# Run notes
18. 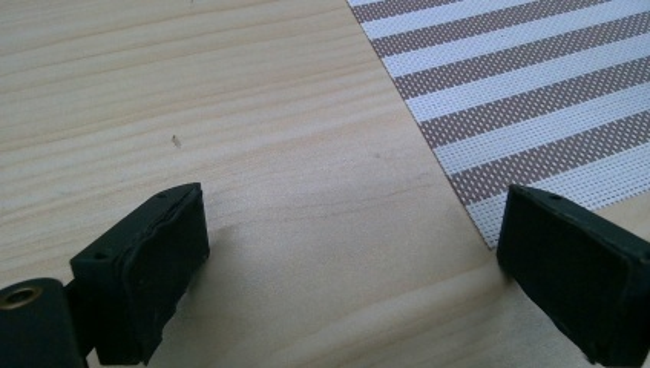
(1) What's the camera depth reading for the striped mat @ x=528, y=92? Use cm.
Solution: 12.7 cm
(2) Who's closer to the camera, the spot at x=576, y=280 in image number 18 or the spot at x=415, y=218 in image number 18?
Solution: the spot at x=576, y=280 in image number 18
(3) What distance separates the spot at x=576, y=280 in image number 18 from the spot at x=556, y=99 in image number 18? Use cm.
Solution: 9.1 cm
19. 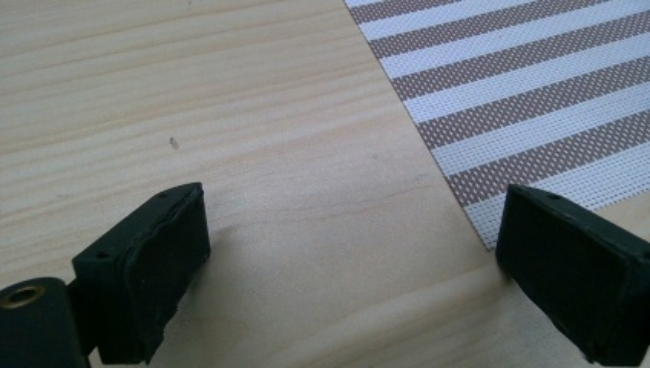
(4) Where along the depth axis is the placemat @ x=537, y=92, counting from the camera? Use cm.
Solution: 12.7 cm
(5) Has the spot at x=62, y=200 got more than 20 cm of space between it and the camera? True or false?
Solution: false
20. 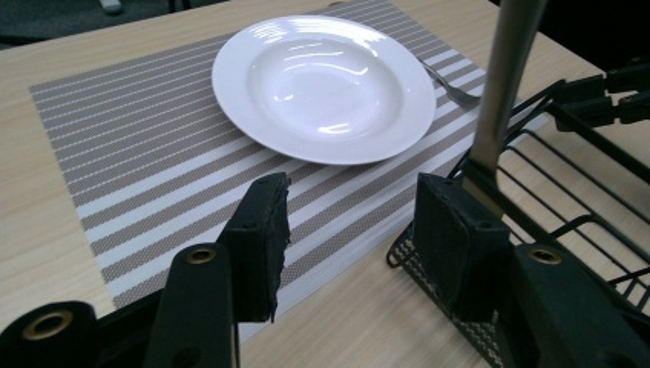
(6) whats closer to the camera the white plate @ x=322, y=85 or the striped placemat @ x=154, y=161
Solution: the striped placemat
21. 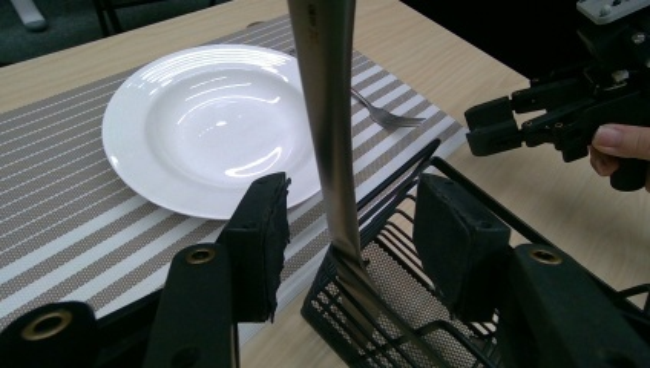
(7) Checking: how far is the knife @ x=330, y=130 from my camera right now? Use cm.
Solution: 8.5 cm
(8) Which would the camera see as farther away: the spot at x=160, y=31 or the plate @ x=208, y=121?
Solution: the spot at x=160, y=31
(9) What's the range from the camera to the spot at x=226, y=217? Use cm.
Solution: 23.7 cm
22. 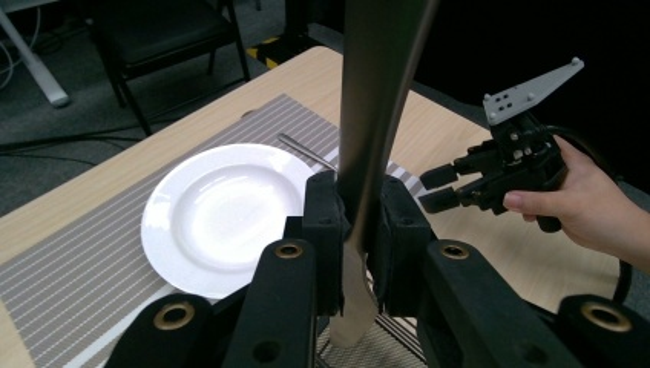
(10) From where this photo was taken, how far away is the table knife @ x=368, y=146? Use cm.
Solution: 7.5 cm
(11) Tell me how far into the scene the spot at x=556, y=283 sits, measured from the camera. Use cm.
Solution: 38.8 cm
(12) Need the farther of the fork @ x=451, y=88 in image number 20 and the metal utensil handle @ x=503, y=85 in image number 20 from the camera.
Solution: the fork
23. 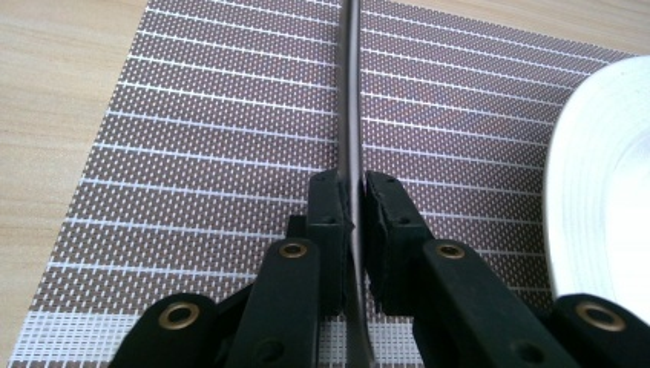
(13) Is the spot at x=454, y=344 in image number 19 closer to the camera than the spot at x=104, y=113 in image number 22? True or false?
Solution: true
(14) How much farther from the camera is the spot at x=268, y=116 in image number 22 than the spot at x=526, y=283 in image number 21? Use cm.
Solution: 47.8 cm
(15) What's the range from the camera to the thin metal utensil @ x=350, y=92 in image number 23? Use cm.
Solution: 10.7 cm
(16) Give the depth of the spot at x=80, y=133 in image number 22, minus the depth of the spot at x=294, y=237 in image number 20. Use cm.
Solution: 107.6 cm
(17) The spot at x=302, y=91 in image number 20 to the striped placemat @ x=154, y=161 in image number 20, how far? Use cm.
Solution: 15.5 cm
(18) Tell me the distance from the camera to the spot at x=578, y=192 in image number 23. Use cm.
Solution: 9.9 cm
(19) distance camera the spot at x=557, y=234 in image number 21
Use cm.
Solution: 32.2 cm
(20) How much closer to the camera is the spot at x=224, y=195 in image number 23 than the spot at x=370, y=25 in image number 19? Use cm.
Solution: 3.6 cm
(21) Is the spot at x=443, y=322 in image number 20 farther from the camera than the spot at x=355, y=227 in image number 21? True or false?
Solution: true
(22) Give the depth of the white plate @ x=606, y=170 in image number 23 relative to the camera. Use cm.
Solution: 11.0 cm
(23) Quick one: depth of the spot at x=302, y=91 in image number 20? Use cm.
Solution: 33.8 cm
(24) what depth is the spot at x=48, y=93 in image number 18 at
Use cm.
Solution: 12.6 cm
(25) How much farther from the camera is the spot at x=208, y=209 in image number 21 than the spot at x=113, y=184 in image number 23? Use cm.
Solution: 13.8 cm
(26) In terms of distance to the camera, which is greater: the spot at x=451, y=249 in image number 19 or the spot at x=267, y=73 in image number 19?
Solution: the spot at x=267, y=73 in image number 19
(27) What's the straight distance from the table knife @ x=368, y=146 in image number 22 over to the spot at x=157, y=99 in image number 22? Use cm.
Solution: 162.7 cm
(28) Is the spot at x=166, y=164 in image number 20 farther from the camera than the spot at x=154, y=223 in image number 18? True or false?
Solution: true
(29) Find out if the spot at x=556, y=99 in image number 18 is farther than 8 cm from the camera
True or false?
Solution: true
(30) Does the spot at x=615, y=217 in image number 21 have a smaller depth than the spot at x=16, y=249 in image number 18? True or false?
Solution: false
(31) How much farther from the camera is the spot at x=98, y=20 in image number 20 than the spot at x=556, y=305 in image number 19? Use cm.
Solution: 127.8 cm
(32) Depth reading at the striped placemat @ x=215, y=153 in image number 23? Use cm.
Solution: 11.4 cm
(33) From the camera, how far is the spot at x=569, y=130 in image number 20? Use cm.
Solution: 28.5 cm
